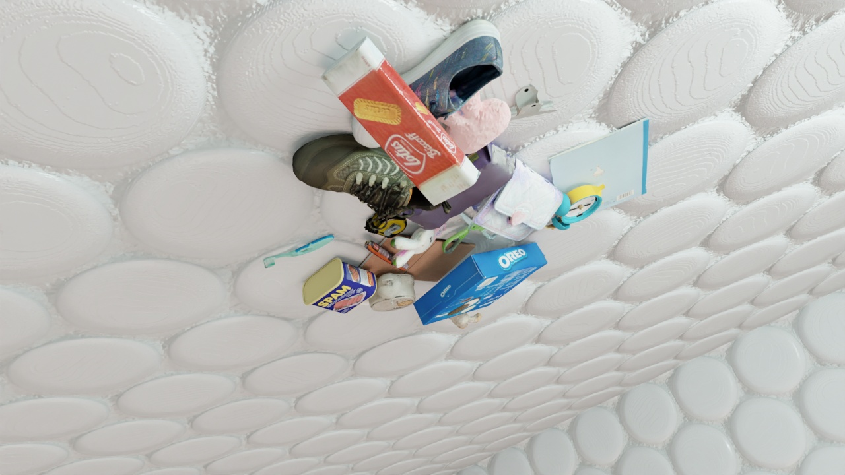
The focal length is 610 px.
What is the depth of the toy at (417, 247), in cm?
110.1
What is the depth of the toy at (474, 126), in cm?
86.2
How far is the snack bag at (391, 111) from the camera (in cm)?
75.5
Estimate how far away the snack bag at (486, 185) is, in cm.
99.0
